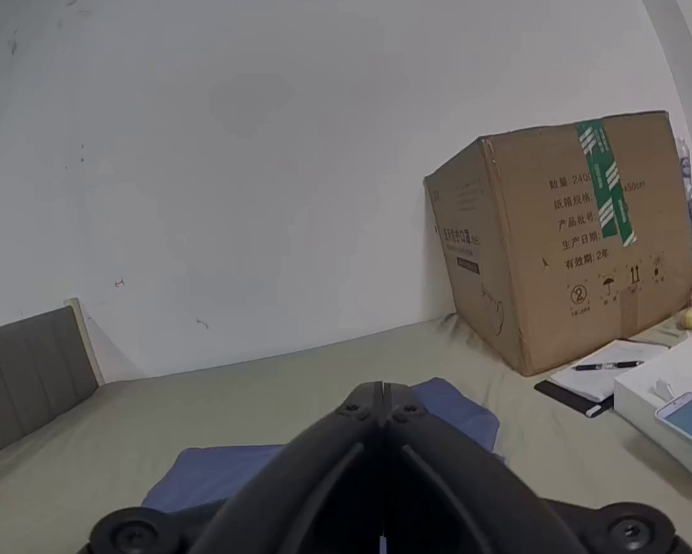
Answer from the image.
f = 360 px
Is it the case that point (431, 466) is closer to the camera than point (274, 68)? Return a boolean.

true

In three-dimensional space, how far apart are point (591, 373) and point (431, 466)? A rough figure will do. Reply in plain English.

In the real scene, point (591, 373) and point (431, 466) are separated by 2 ft, point to point.

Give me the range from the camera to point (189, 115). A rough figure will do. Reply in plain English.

Point (189, 115) sits 4 ft from the camera.

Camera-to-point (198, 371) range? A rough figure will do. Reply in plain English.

In camera coordinates, point (198, 371) has a depth of 4 ft.

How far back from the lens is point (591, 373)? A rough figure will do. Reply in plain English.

From the lens, point (591, 373) is about 2 ft away.

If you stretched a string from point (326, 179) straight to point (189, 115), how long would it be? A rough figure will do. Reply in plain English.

The vector from point (326, 179) to point (189, 115) has a length of 2 ft.

